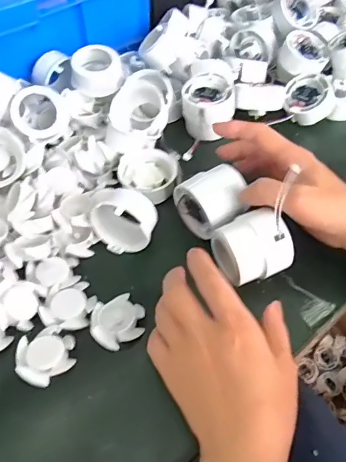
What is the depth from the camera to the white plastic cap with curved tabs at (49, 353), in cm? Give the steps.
Edges: (45, 328), (45, 387)
True size across the line of sight ≈ 4.4 cm
Size in the image = 387 - 328 = 59 px
Focal length ≈ 440 px
Distance from the camera = focal length × true size / size in the image = 440 × 4.4 / 59 = 32.8 cm
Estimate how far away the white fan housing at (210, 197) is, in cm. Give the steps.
Edges: (183, 222), (241, 174)
True size across the line of sight ≈ 6.7 cm
Size in the image = √((241 - 183)² + (222 - 174)²) = 75 px
Distance from the camera = focal length × true size / size in the image = 440 × 6.7 / 75 = 39.3 cm
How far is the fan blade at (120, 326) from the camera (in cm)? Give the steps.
Edges: (117, 296), (117, 351)
True size across the line of sight ≈ 4.2 cm
Size in the image = 351 - 296 = 55 px
Distance from the camera = focal length × true size / size in the image = 440 × 4.2 / 55 = 33.6 cm
